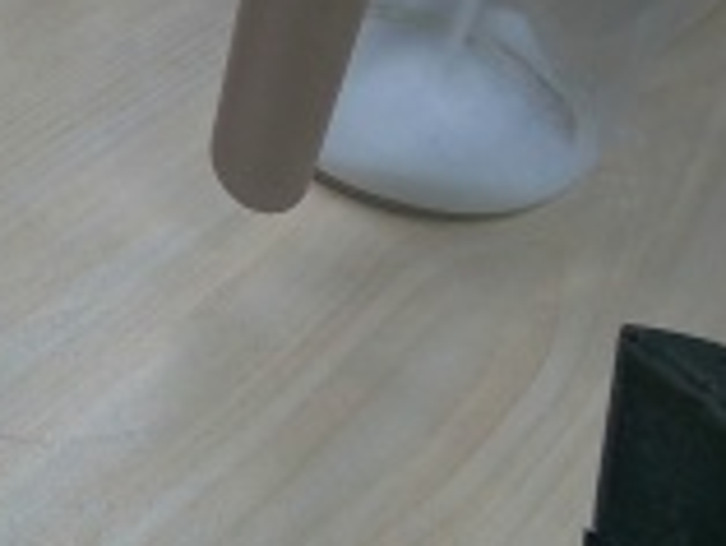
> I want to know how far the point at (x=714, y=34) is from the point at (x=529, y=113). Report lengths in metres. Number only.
0.104
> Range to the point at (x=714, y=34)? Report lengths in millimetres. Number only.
269
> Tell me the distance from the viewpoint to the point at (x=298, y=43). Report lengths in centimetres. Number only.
13.9
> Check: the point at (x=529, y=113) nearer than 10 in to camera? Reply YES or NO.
YES
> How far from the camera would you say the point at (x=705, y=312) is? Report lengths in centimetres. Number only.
20.3
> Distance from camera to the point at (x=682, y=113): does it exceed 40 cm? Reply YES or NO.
NO
